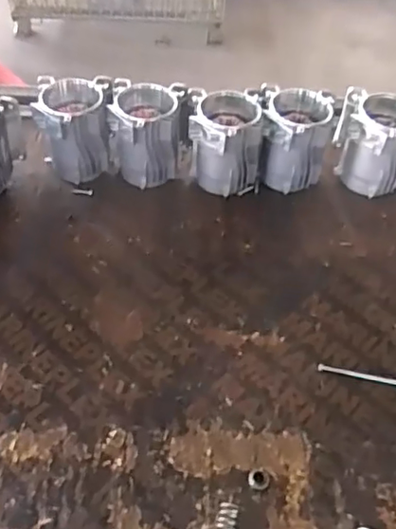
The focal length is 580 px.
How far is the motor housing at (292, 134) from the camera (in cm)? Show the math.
Edge pixels: (295, 87), (295, 192)
Real span ≈ 17.3 cm
Span in the image = 192 - 87 = 105 px
Depth = focal length * real span / span in the image = 580 * 17.3 / 105 = 95.6 cm
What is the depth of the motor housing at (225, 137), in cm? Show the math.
Edge pixels: (225, 90), (225, 197)
Real span ≈ 17.4 cm
Span in the image = 197 - 90 = 107 px
Depth = focal length * real span / span in the image = 580 * 17.4 / 107 = 94.3 cm
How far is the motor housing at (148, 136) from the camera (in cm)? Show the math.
Edge pixels: (143, 82), (143, 189)
Real span ≈ 17.4 cm
Span in the image = 189 - 82 = 107 px
Depth = focal length * real span / span in the image = 580 * 17.4 / 107 = 94.3 cm
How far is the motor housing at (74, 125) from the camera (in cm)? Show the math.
Edge pixels: (73, 77), (73, 184)
Real span ≈ 17.6 cm
Span in the image = 184 - 77 = 107 px
Depth = focal length * real span / span in the image = 580 * 17.6 / 107 = 95.4 cm
